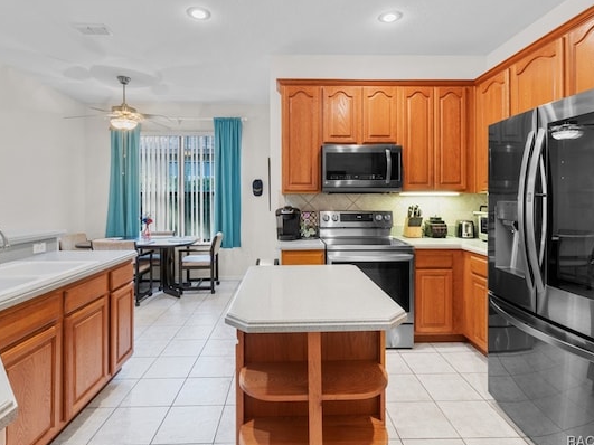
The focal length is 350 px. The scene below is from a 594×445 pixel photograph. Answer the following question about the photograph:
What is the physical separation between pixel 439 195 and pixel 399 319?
2.85 metres

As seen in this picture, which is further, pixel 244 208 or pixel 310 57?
pixel 244 208

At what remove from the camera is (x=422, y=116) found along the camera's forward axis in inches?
134

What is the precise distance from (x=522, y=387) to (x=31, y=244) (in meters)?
3.20

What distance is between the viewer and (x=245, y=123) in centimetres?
556

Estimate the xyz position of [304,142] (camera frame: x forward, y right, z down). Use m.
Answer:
(3.35, 0.08, -0.78)

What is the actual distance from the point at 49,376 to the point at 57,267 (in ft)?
2.29

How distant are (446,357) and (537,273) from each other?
1.48m

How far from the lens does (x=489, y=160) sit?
2.21 meters

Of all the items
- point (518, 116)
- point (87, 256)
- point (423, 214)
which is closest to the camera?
point (518, 116)

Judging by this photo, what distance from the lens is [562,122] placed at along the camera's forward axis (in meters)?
1.62

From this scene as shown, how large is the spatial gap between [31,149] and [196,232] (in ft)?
8.08

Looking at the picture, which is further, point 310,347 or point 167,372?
point 167,372

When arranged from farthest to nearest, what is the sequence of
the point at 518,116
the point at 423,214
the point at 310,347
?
the point at 423,214 → the point at 518,116 → the point at 310,347

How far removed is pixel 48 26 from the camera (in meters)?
2.91

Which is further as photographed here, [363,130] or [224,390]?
[363,130]

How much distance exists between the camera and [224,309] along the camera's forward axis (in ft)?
14.0

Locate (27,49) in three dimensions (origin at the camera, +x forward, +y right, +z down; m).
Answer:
(3.39, -2.70, -1.73)

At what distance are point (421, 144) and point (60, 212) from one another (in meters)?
4.79

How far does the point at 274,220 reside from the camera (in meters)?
3.70

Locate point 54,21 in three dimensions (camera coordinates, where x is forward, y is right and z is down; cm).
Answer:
(284, -203, -168)

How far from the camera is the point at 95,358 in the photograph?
2.14 m

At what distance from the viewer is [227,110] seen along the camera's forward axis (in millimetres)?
5537
